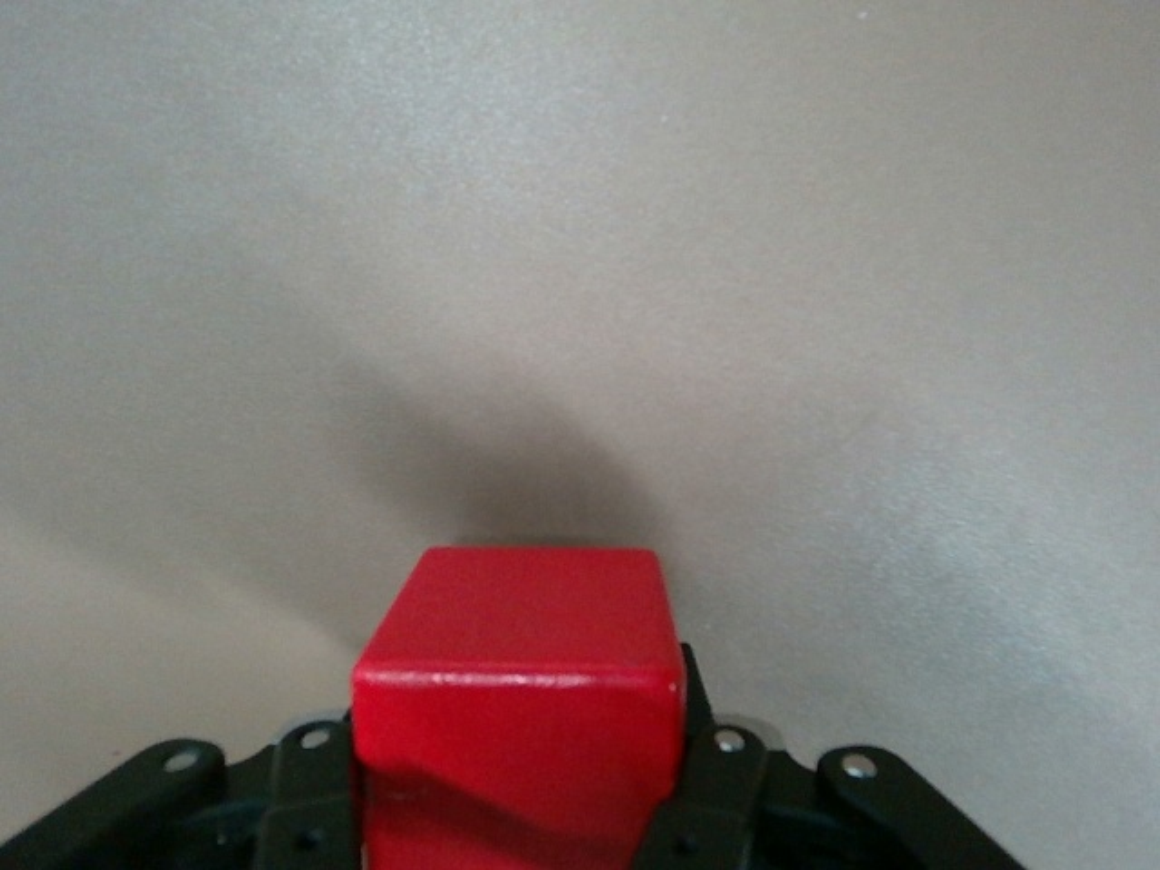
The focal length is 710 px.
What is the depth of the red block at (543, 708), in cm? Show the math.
Real size ≈ 4.9 cm
Edge pixels: (354, 708), (682, 708)
Apparent size = 682 - 354 = 328 px
Distance from the camera = focal length · real size / apparent size = 710 · 4.9 / 328 = 10.6 cm
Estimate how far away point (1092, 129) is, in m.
0.144
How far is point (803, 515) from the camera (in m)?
0.163
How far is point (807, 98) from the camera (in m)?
0.145
